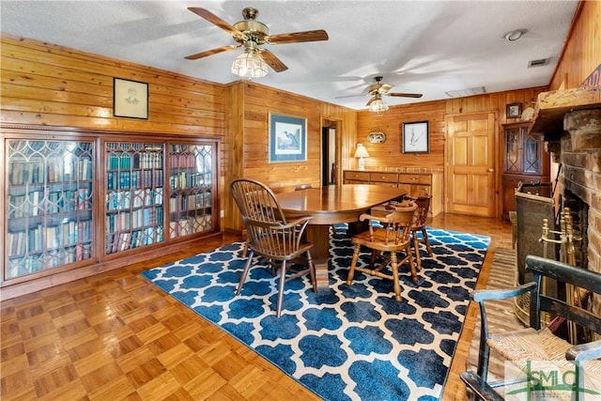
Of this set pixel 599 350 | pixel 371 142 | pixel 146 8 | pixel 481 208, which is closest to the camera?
pixel 599 350

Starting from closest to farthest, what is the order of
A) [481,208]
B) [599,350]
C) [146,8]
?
1. [599,350]
2. [146,8]
3. [481,208]

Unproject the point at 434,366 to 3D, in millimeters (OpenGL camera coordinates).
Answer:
(734, -912, -1622)

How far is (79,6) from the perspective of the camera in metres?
2.18

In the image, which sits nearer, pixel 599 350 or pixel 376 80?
pixel 599 350

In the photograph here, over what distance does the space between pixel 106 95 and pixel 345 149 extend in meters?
4.68

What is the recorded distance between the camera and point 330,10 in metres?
2.25

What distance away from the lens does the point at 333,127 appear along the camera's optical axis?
6680 mm

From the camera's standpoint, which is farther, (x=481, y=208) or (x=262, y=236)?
(x=481, y=208)

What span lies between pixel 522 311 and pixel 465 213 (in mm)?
4219

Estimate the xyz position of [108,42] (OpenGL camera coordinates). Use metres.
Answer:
(-1.83, 1.51, -2.82)

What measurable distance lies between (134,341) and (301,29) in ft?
8.89

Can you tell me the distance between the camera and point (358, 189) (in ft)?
12.9

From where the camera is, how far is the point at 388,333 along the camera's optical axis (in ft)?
6.33

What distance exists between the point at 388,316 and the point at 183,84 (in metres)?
3.66

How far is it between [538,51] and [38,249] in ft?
17.5

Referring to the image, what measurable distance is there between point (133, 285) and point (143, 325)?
788 mm

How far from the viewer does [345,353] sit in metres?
1.74

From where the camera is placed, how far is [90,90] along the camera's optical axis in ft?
10.2

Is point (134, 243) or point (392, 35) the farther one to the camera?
point (134, 243)

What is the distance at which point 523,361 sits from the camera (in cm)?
100

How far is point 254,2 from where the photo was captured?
2129mm

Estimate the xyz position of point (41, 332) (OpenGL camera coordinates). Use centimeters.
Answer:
(-176, -90, -201)
